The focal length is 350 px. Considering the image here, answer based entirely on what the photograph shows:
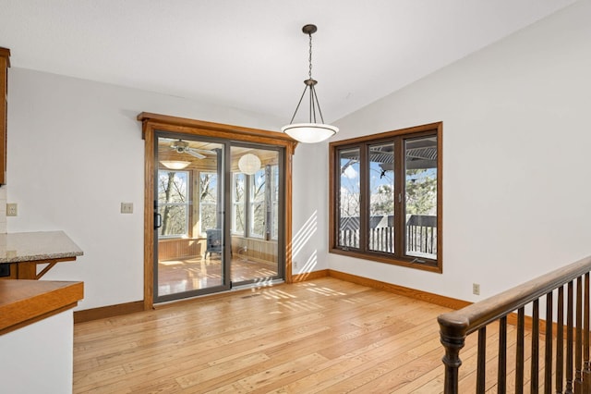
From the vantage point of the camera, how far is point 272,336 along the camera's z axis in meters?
3.16

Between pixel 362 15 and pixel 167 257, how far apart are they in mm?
3326

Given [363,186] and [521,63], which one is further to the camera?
[363,186]

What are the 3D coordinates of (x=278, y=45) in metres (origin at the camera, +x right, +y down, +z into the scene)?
(-0.16, -1.43, 3.29)

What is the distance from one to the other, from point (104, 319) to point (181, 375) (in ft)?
5.25

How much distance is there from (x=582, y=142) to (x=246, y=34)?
3100 mm

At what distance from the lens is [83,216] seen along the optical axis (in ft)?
11.5

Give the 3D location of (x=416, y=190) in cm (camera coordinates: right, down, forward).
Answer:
(156, -9, 446)

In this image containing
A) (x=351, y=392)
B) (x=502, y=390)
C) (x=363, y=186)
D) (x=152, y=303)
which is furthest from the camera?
(x=363, y=186)

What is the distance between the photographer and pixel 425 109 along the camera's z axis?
422 cm

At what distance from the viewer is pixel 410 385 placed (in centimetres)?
235

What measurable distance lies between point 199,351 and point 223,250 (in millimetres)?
1818

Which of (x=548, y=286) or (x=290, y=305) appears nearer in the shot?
(x=548, y=286)

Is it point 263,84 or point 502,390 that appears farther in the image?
point 263,84

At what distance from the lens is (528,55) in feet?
11.0

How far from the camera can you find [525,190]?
338 cm

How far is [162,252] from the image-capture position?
4117mm

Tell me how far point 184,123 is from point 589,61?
3.95 metres

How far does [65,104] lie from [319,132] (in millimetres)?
2508

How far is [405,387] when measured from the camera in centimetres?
232

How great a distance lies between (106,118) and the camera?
11.9 ft

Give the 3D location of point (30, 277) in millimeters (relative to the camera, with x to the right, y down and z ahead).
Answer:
(-1662, 508, 2182)

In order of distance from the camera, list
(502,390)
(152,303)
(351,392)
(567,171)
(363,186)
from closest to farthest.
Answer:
1. (502,390)
2. (351,392)
3. (567,171)
4. (152,303)
5. (363,186)
